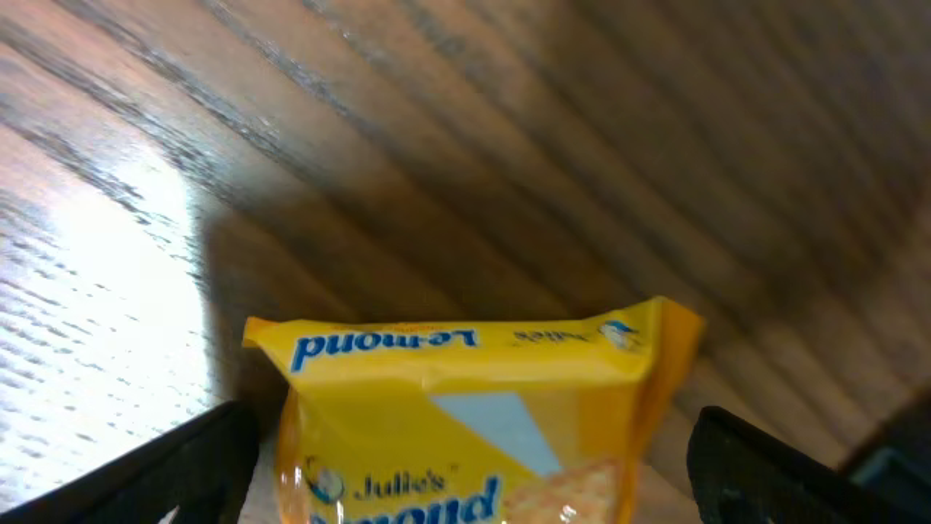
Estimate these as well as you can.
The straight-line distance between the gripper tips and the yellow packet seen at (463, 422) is 0.7in.
